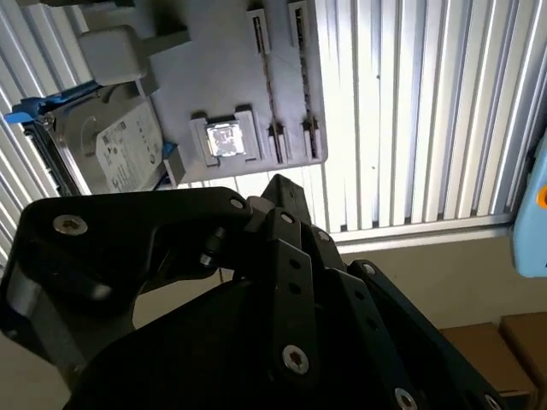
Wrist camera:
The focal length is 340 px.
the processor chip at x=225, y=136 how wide 3.6 cm
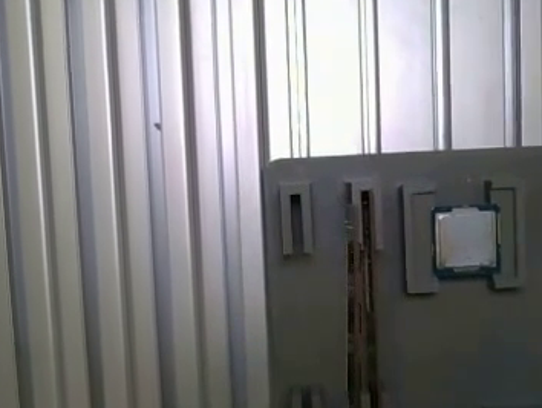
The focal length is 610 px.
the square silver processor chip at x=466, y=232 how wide 3.2 cm
